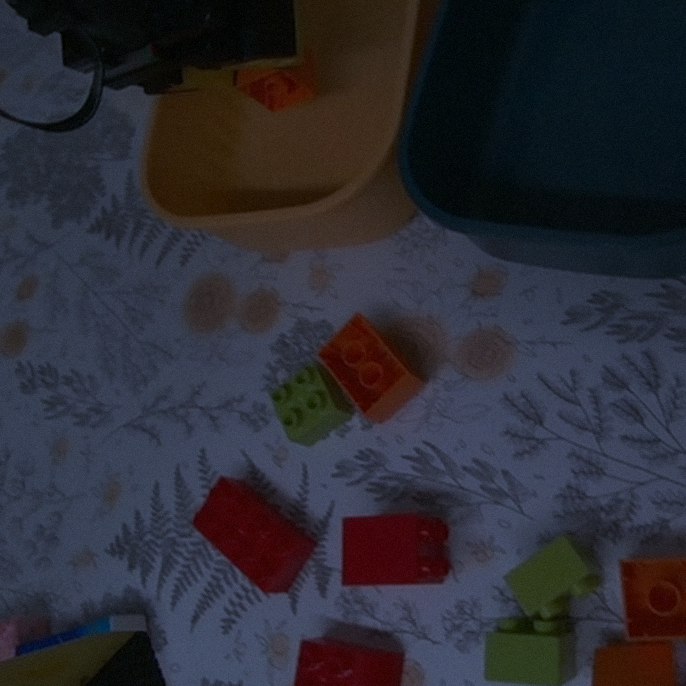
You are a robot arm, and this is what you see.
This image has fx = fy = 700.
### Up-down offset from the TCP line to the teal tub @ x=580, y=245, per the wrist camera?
0.4 in up

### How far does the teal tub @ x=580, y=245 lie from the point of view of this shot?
Around 10.8 in

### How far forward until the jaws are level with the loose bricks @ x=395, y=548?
Around 7.2 in

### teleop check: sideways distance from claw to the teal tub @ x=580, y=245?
2.2 in to the right

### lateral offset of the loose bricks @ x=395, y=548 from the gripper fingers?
0.8 in to the left

